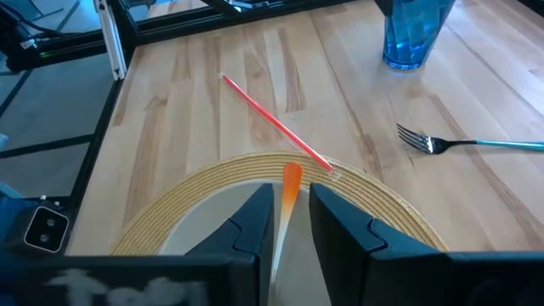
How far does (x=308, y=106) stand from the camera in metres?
0.403

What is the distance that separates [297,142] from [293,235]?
13.2cm

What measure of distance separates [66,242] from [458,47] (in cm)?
60.9

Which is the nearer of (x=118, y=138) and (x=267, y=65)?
(x=118, y=138)

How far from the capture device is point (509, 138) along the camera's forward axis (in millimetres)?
320

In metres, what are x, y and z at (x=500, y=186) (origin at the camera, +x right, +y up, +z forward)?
(0.242, -0.037, 0.288)

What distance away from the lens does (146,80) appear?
50.6 cm

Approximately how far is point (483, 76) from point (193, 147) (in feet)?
1.375

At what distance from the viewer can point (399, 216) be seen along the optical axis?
283 millimetres

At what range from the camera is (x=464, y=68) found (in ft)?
1.314

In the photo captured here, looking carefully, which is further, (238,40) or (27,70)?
(27,70)

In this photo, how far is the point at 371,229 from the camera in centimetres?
6.9

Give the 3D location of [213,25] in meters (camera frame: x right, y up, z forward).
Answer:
(-0.119, 0.261, 0.575)

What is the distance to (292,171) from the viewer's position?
0.247 meters

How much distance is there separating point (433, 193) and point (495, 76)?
0.223 m

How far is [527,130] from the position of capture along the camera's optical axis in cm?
32.4

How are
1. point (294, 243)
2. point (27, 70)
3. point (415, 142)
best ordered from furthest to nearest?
point (27, 70) → point (415, 142) → point (294, 243)

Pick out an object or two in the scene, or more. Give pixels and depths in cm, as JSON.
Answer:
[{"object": "orange-handled utensil", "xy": [289, 189], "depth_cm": 24.7}]
